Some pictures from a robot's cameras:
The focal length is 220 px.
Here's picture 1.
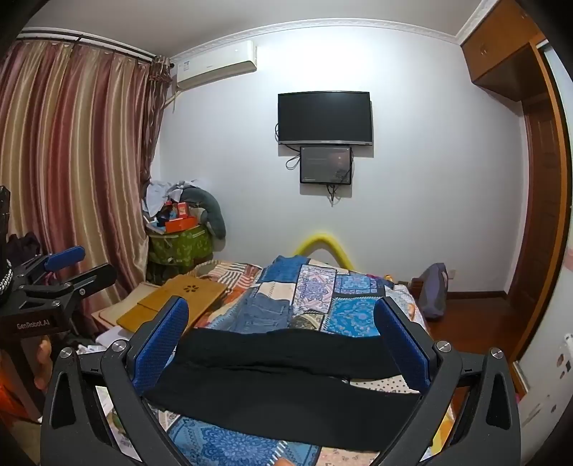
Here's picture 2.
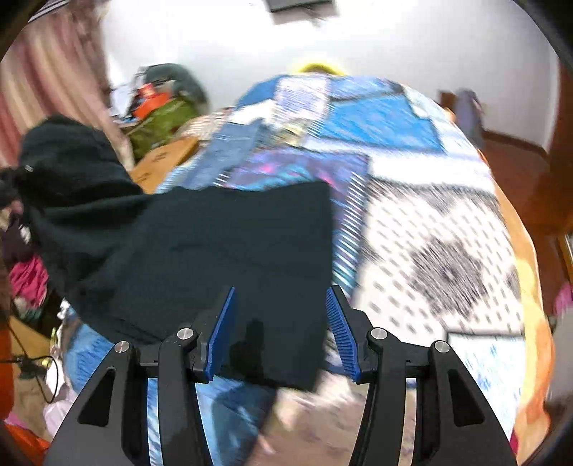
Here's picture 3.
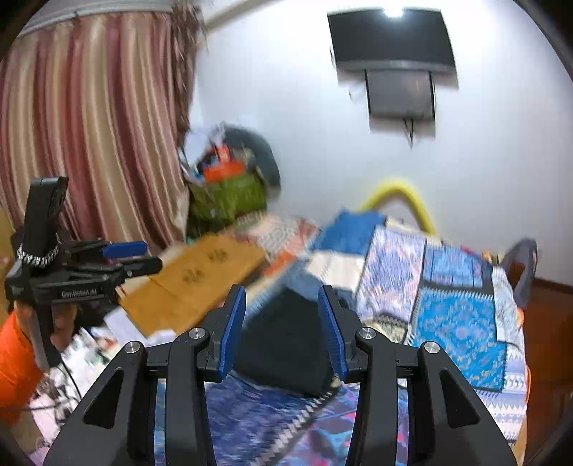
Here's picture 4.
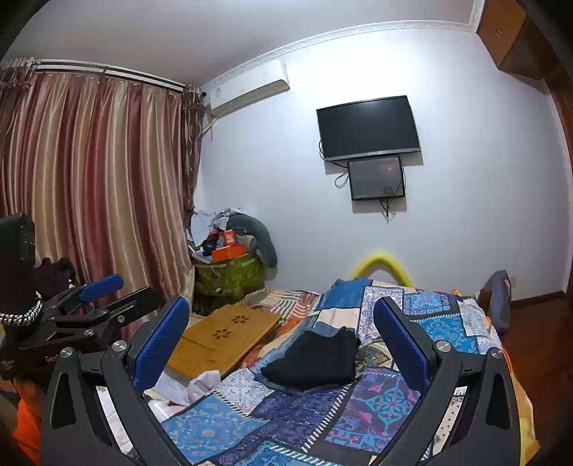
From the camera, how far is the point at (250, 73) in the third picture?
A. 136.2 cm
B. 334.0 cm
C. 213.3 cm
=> A
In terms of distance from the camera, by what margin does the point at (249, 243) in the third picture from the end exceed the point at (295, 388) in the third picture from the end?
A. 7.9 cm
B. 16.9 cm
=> A
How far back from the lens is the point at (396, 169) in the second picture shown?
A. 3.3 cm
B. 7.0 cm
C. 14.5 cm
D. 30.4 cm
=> D
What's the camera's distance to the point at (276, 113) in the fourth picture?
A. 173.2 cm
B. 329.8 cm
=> A
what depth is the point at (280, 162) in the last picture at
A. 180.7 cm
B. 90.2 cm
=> A
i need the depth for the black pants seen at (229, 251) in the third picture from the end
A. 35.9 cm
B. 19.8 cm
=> B
